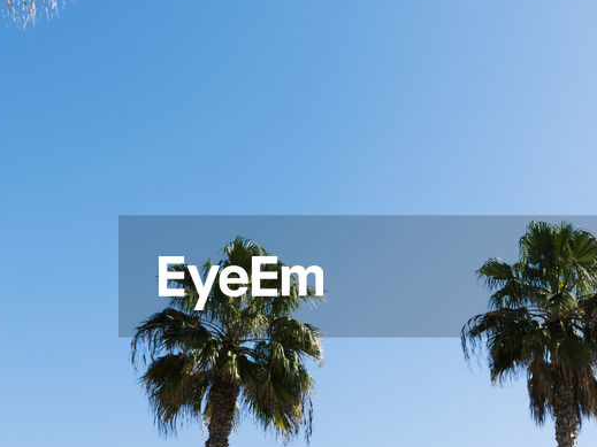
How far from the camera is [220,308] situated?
18442 mm

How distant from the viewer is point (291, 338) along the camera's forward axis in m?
18.2

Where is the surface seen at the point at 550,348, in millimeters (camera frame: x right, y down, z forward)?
(5029, 2519, 17669)

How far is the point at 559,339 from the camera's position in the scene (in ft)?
57.9

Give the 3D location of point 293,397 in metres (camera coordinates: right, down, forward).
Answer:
(-0.08, 3.46, 17.69)

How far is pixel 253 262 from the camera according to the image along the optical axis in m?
19.2

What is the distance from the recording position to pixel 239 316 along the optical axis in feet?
60.4

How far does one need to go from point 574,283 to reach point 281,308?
6033 mm

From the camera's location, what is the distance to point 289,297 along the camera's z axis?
18718 millimetres

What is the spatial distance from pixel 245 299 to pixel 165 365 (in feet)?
6.87

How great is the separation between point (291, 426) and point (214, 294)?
313 centimetres

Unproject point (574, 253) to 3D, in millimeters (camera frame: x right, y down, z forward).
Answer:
(5656, 634, 18222)

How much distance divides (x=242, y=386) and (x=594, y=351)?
700 centimetres

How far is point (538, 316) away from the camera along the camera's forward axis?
1826cm

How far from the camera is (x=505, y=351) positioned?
18.0 m

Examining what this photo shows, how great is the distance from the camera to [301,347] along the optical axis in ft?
59.4
